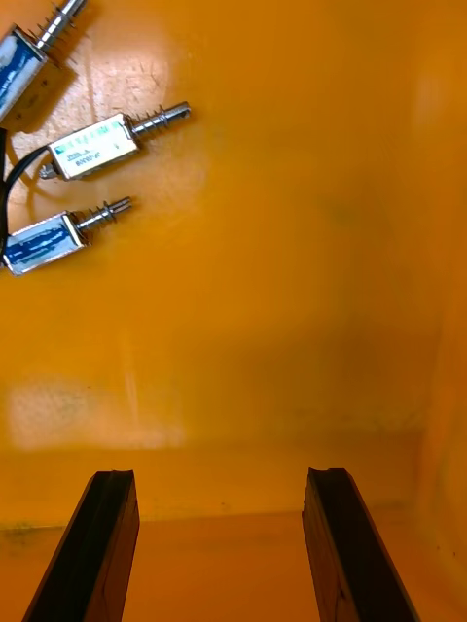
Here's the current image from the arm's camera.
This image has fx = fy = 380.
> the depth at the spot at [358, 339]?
18.3 cm
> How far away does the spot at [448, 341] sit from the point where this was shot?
18.2 cm
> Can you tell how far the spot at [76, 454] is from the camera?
20.0 cm
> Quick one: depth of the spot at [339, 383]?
19.0 cm
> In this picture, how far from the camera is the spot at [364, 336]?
18.2 cm
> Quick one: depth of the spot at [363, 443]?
20.4 cm
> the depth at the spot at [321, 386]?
19.1 cm
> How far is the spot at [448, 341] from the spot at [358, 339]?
4.3 cm
